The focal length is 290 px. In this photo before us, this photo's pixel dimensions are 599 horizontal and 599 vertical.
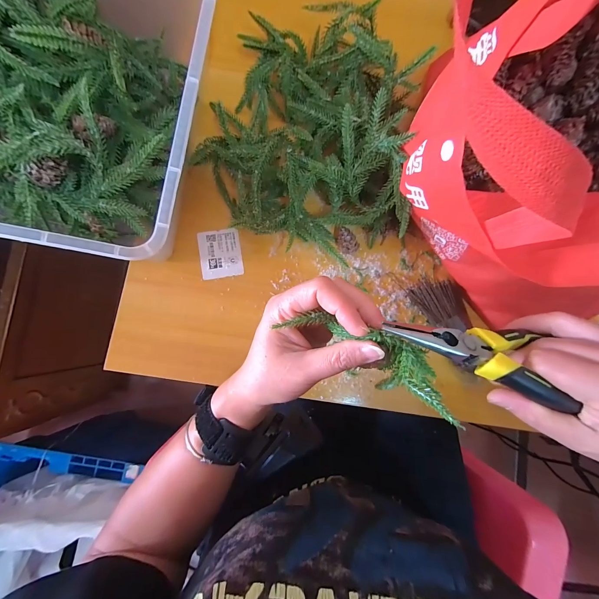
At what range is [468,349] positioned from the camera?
174 mm

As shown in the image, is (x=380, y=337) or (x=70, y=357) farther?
(x=70, y=357)

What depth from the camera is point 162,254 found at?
0.33 m

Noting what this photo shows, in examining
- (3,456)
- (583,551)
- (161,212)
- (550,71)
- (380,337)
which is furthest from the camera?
(583,551)

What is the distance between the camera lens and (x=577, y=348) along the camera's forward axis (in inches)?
6.89

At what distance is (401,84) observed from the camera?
310 mm

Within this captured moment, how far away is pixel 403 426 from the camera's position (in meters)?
0.40

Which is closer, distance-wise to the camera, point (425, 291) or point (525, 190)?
point (525, 190)

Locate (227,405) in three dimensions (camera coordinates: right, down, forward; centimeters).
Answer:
(-5.4, 7.9, 21.4)

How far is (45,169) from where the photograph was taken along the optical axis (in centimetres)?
22.8

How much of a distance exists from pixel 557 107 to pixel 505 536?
490mm

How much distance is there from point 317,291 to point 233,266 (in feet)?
0.64

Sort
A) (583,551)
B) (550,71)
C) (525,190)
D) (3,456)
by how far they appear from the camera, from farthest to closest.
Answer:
(583,551), (3,456), (550,71), (525,190)

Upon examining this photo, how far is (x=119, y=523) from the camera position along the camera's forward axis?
0.786 ft

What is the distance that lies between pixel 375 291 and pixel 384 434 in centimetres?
21.3

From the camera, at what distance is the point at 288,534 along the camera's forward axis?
19.2 cm

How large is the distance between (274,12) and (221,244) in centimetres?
35.4

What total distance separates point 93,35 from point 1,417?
20.66 inches

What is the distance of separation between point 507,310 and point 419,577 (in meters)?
0.27

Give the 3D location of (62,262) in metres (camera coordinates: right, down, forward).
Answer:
(-0.426, -0.067, 0.513)

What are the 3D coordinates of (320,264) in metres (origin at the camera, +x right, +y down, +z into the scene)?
(0.026, -0.043, 0.351)

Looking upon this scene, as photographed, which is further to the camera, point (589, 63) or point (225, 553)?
point (589, 63)

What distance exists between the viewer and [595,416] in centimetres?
16.3
